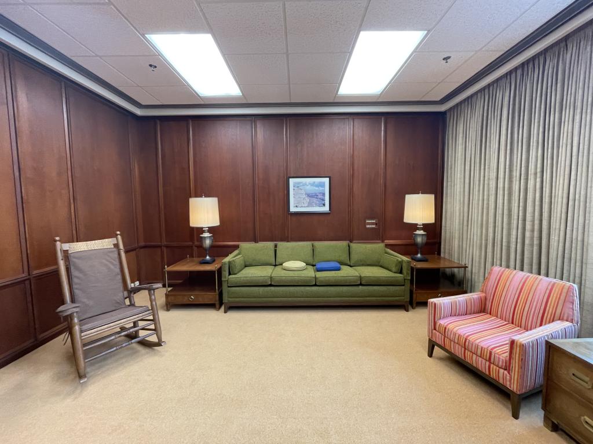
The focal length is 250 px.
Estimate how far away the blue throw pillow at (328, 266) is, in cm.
358.2
